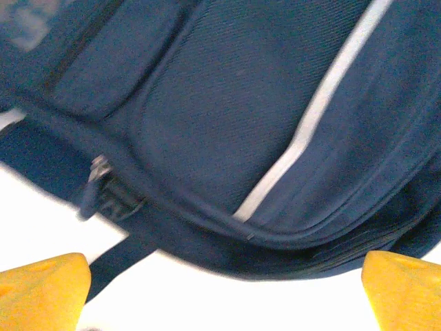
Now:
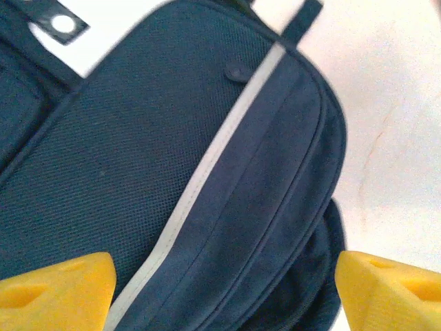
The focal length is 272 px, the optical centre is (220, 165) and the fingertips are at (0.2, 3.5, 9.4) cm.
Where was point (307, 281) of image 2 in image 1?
[427, 193]
